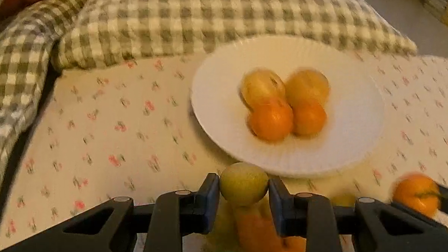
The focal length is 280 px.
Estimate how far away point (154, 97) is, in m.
0.330
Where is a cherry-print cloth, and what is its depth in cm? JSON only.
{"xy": [118, 129], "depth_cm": 29.6}
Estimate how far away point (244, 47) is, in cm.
34.5
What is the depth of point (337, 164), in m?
0.233
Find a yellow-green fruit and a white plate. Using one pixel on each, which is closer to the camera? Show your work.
Yellow-green fruit: pixel (244, 182), depth ≈ 14.1 cm
White plate: pixel (351, 133), depth ≈ 27.4 cm
Depths: 14.1 < 27.4
Answer: yellow-green fruit
